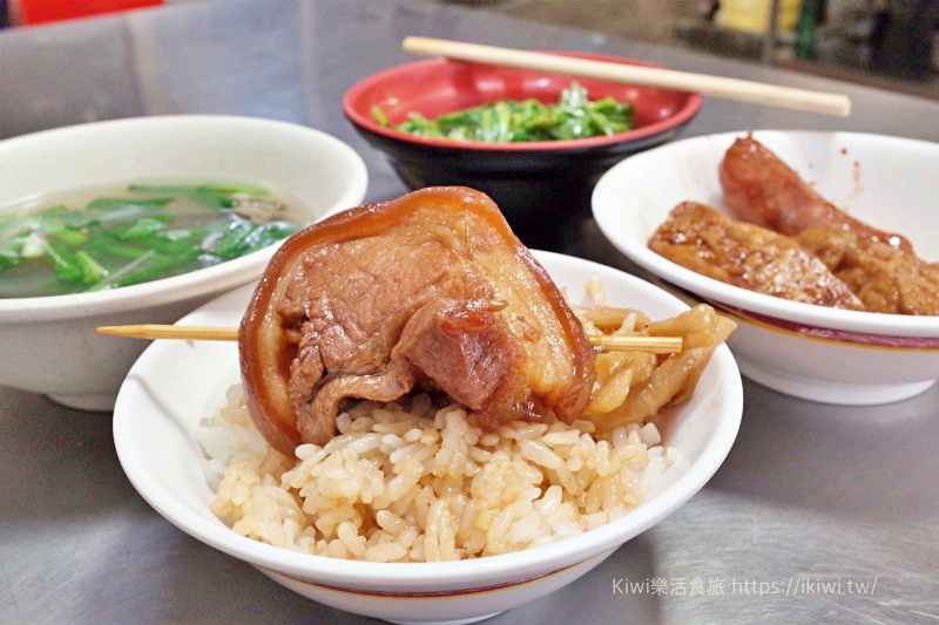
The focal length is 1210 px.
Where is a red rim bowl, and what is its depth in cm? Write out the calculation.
Location: (505, 82)
Opposite edges: (346, 93), (698, 107)
Size in the image = √((698 − 346)² + (107 − 93)²) = 352 px
Actual size ≈ 12.5 cm
Distance = focal length × actual size ÷ size in the image = 1210 × 12.5 ÷ 352 = 43.0 cm
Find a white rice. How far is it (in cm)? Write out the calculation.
Location: (429, 481)
Opposite edges: (210, 481), (679, 470)
Size in the image = √((679 − 210)² + (481 − 470)²) = 469 px
Actual size ≈ 9.3 cm
Distance = focal length × actual size ÷ size in the image = 1210 × 9.3 ÷ 469 = 24.0 cm
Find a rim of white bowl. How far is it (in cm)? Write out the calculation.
Location: (447, 570)
Opposite edges: (161, 514), (715, 471)
Size in the image = √((715 − 161)² + (514 − 471)²) = 556 px
Actual size ≈ 9.9 cm
Distance = focal length × actual size ÷ size in the image = 1210 × 9.9 ÷ 556 = 21.5 cm
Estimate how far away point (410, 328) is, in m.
0.240
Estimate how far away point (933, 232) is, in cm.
35.5
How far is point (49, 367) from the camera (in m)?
0.282
